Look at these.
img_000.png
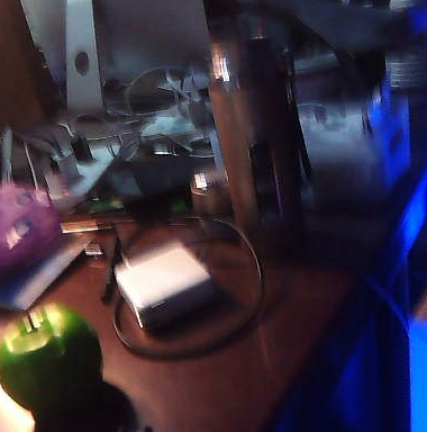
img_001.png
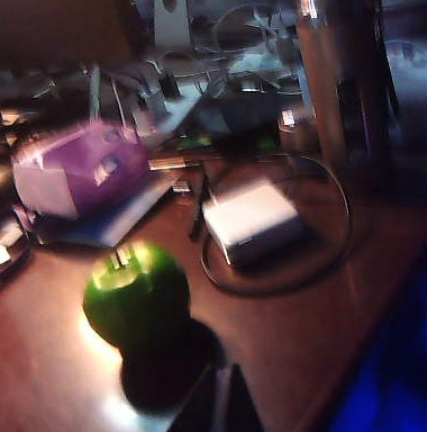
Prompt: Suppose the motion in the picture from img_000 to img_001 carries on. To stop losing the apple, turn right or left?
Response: right

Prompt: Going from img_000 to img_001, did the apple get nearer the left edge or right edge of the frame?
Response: right edge

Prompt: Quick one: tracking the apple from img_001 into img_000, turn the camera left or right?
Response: left

